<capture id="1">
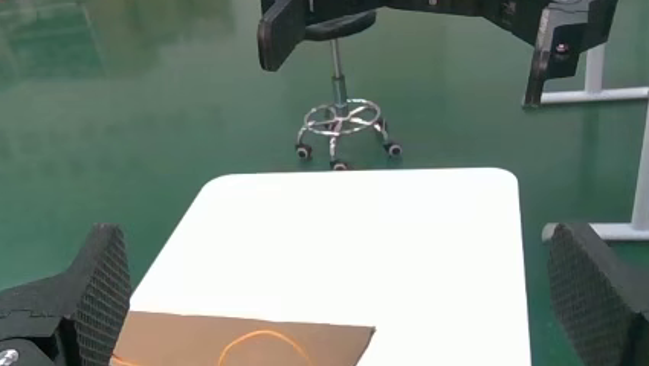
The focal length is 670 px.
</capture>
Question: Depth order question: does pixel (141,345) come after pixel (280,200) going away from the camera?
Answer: nope

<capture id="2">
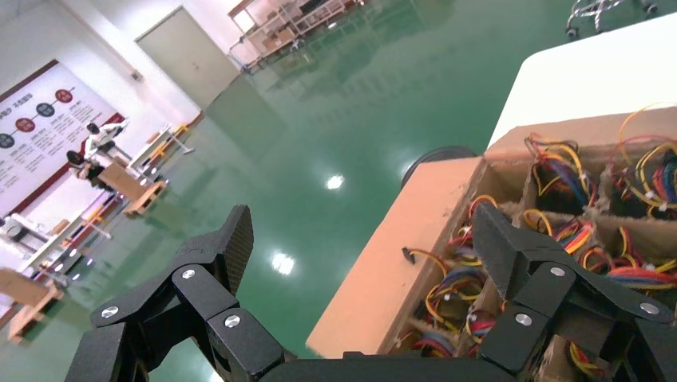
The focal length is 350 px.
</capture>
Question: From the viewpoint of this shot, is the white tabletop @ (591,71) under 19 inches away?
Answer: nope

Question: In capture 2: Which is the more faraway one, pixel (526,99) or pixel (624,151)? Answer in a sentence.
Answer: That would be pixel (526,99).

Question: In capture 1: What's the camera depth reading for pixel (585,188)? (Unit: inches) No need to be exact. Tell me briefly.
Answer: Roughly 93 inches from the viewpoint.

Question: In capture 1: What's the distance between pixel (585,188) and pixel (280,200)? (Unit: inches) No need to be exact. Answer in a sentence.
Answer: My estimate is 60 inches.

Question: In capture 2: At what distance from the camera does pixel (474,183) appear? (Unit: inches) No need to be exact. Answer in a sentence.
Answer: The depth is 21 inches.

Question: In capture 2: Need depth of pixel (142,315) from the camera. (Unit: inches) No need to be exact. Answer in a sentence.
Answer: I'd say 4 inches.

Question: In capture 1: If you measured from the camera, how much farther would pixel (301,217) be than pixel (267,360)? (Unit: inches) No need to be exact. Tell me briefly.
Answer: Close to 27 inches.

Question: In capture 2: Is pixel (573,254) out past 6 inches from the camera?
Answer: yep

